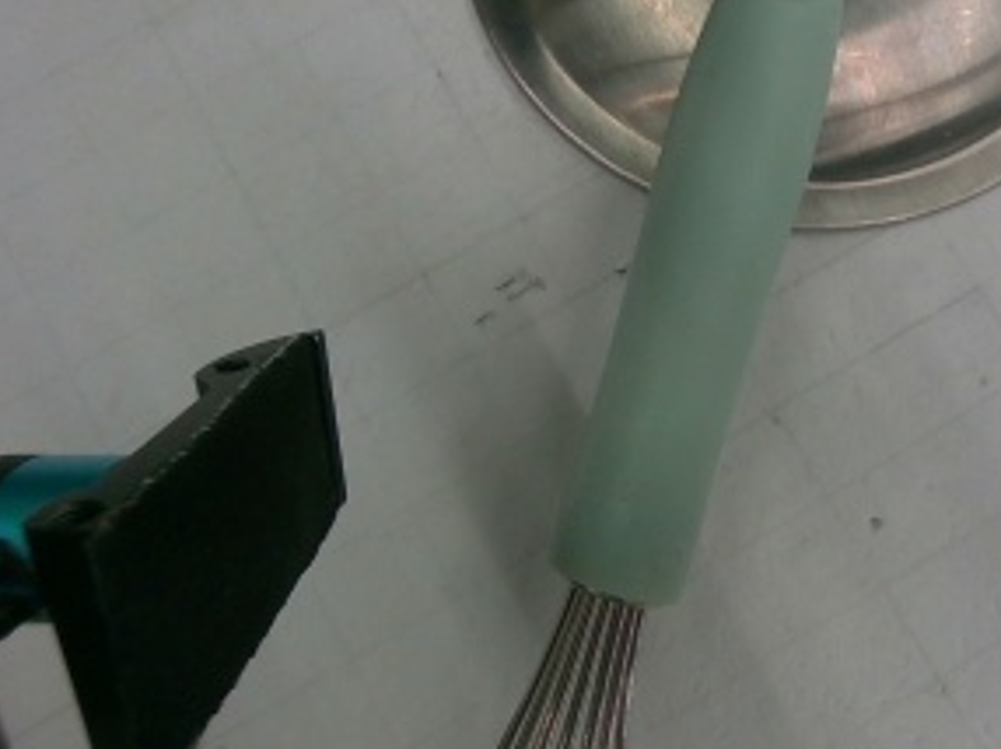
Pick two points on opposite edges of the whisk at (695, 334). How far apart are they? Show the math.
Actual size ≈ 2.1 cm
Opposite edges: (619, 314), (751, 350)
Apparent size = √((751 − 619)² + (350 − 314)²) = 137 px
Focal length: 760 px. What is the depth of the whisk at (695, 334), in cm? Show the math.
Distance = focal length × actual size ÷ apparent size = 760 × 2.1 ÷ 137 = 11.6 cm
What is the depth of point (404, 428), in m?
0.15
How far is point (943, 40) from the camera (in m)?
0.15
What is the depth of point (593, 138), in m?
0.15
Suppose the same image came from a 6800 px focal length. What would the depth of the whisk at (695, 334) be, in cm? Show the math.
Distance = focal length × actual size ÷ apparent size = 6800 × 2.1 ÷ 137 = 104.2 cm
